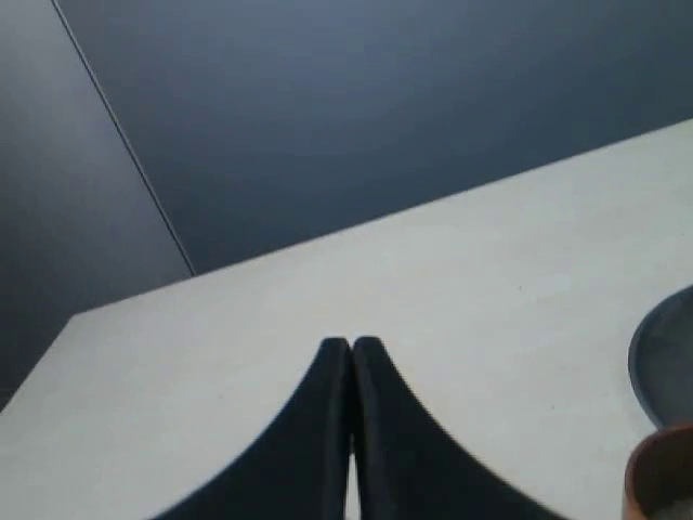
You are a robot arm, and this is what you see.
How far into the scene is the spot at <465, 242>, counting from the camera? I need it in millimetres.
About 591 millimeters.
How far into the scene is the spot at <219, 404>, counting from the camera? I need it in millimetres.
About 470 millimeters.
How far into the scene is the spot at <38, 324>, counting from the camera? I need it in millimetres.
About 1019 millimeters.
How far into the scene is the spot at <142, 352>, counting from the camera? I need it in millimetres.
About 590 millimeters.
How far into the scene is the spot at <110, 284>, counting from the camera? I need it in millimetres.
About 987 millimeters.
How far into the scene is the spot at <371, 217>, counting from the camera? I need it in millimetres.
About 956 millimeters.
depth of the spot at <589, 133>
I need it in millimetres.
About 898 millimeters.
